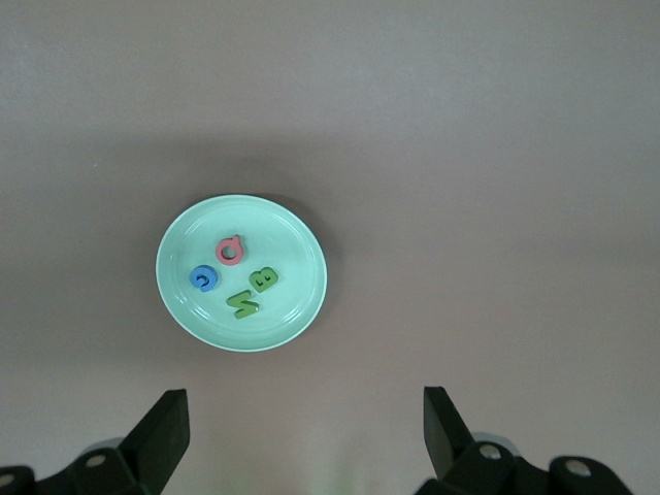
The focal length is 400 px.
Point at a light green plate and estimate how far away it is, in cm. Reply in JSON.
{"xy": [275, 239], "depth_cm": 47.5}
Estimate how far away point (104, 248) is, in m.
0.478
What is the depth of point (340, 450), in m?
0.583
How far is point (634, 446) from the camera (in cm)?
59.2
